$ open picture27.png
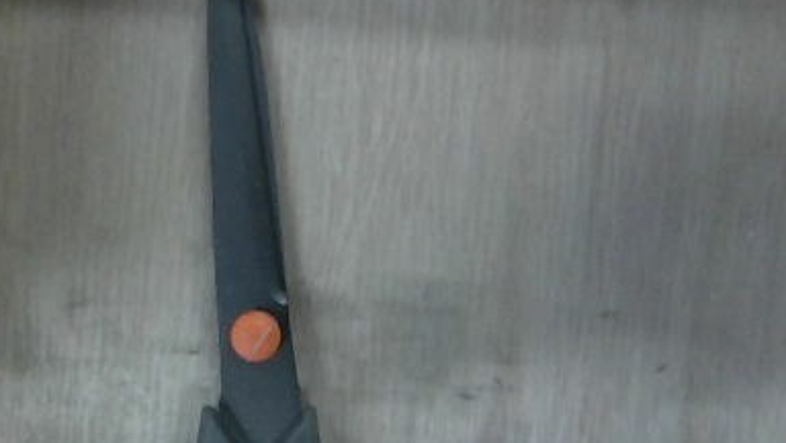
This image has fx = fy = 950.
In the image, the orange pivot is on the left.
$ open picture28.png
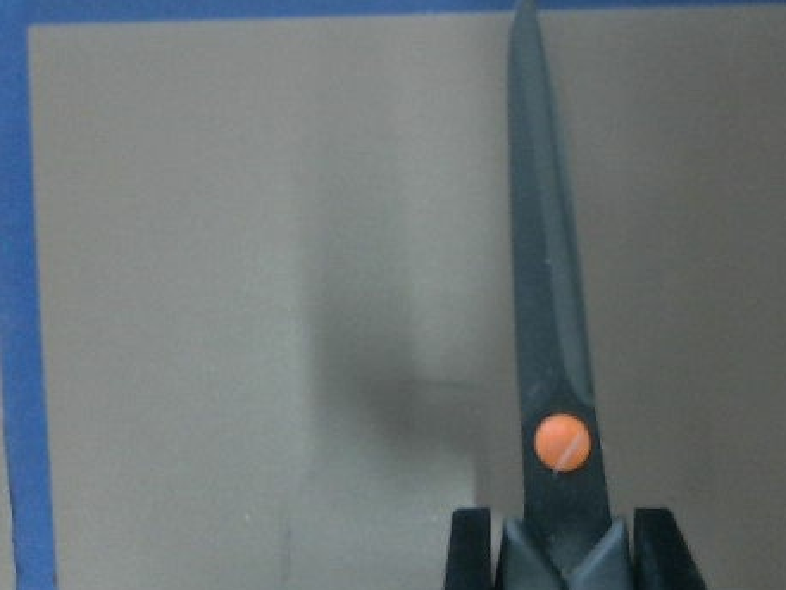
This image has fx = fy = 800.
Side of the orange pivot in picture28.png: right.
